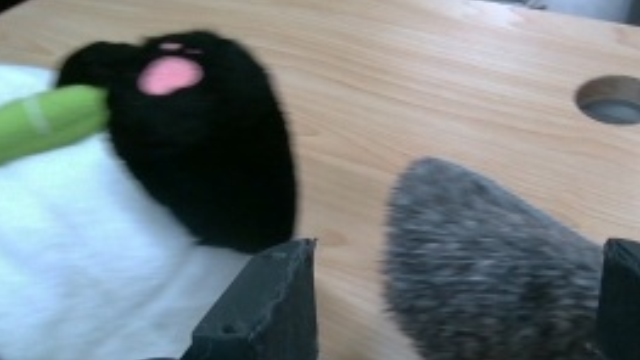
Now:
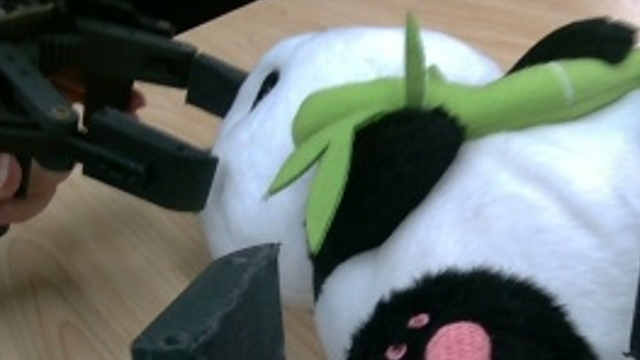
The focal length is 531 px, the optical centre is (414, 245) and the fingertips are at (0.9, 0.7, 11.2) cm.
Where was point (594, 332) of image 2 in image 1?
[9, 349]
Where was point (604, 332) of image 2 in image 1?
[20, 347]
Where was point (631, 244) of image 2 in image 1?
[55, 262]
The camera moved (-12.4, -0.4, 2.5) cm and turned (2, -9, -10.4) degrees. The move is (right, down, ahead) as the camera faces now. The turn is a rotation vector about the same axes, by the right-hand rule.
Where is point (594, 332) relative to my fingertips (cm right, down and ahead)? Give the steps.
In image 1: (9, 349)
Lens distortion: small
Corrected for the turn = (9, 349) rotated by (-2, 9, 10.4) degrees = (114, 296)
Disparity in x = 114 - 594 = -480 px
Pixels from centre = 114 - 414 = -300 px
Depth = (focal length * move right - pixels from centre * move ahead) / disparity = (531 * (-12.4) - (-300) * 2.5) / (-480) = (-6584.4 - (-750)) / (-480) = -5834.4 / (-480) = 12.2 cm
Right of the camera = (x - centre x) * depth / focal length = (594 - 414) * 12.2 / 531 = 4.1 cm
Down from the camera = (y - centre y) * depth / focal length = (332 - 245) * 12.2 / 531 = 2.0 cm
From the fingertips = (right, down, depth) - fingertips = (4.1, 2.0, 12.2) - (0.9, 0.7, 11.2) = (3.2, 1.3, 1.0) cm
Between the fingers? maybe
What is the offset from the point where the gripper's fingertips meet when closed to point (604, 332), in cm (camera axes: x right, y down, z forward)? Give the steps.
In image 1: (20, 347)
Lens distortion: small
Corrected for the turn = (20, 347) rotated by (-2, 9, 10.4) degrees = (123, 296)
Disparity in x = 123 - 604 = -481 px
Pixels from centre = 123 - 414 = -291 px
Depth = (focal length * move right - pixels from centre * move ahead) / disparity = (531 * (-12.4) - (-291) * 2.5) / (-481) = (-6584.4 - (-727.5)) / (-481) = -5856.9 / (-481) = 12.2 cm
Right of the camera = (x - centre x) * depth / focal length = (604 - 414) * 12.2 / 531 = 4.4 cm
Down from the camera = (y - centre y) * depth / focal length = (332 - 245) * 12.2 / 531 = 2.0 cm
From the fingertips = (right, down, depth) - fingertips = (4.4, 2.0, 12.2) - (0.9, 0.7, 11.2) = (3.5, 1.3, 1.0) cm
Between the fingers? maybe
